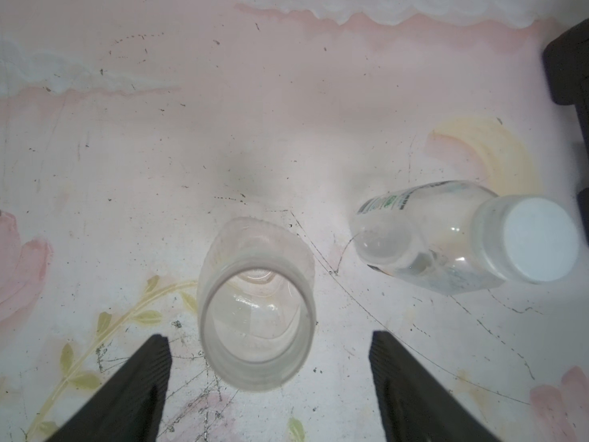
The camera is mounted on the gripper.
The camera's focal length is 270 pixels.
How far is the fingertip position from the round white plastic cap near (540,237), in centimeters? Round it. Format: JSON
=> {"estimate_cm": 13}
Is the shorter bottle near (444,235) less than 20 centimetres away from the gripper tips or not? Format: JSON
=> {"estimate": true}
